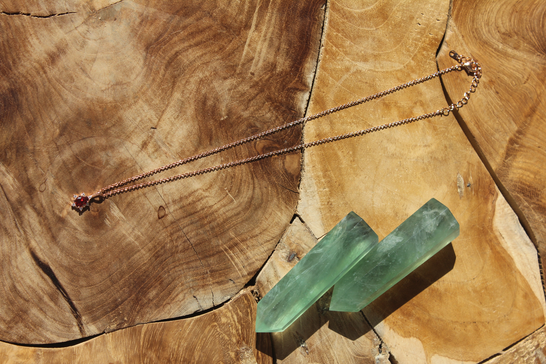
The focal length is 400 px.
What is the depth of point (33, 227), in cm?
19.6
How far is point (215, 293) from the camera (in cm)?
20.2
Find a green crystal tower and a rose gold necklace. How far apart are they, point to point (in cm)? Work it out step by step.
Green crystal tower: pixel (395, 256), depth ≈ 20.0 cm
Rose gold necklace: pixel (114, 191), depth ≈ 20.0 cm
Offset across the image ≈ 14.5 cm
Depth offset = 20.0 - 20.0 = 0.0 cm
Straight-line distance = √(offset across the image² + depth offset²) = √(14.5² + 0.0²) = 14.5 cm
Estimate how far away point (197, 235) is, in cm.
20.3
